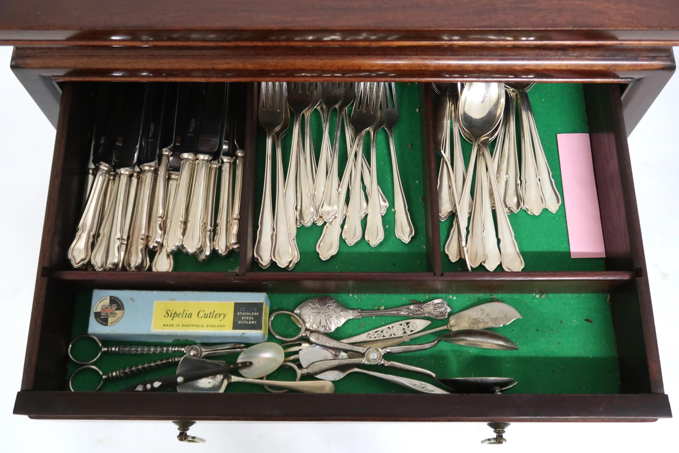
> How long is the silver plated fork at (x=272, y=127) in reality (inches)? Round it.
8 inches.
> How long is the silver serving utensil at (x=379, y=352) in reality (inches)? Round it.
9 inches.
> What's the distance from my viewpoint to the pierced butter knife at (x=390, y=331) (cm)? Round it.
85 centimetres.
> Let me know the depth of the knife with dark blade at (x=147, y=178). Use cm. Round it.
89 centimetres.
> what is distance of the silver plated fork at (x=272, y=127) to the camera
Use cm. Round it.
92 centimetres.
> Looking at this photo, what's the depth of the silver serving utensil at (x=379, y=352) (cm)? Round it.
83 centimetres.
